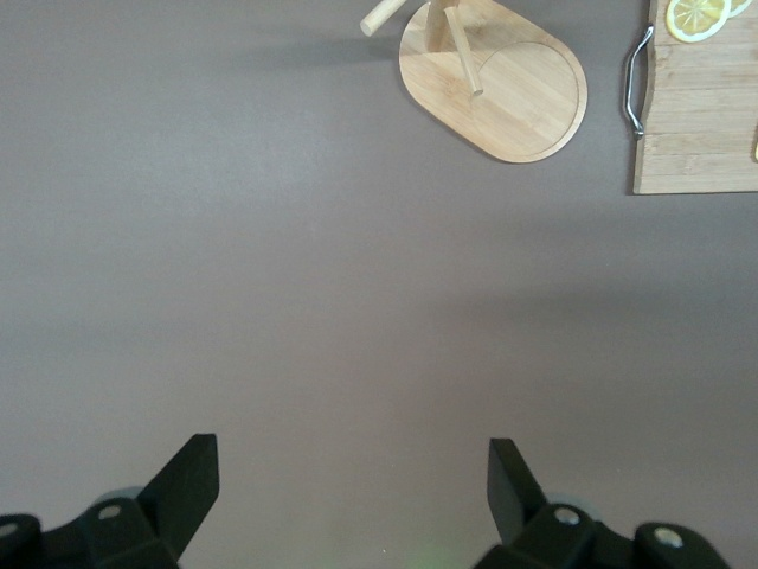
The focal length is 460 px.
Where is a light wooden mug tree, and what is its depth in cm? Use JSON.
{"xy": [498, 77], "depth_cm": 50.5}
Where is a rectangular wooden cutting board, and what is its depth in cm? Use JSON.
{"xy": [700, 107], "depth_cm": 49.7}
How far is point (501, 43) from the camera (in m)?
0.498
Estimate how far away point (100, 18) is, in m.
0.511
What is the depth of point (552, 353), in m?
0.580
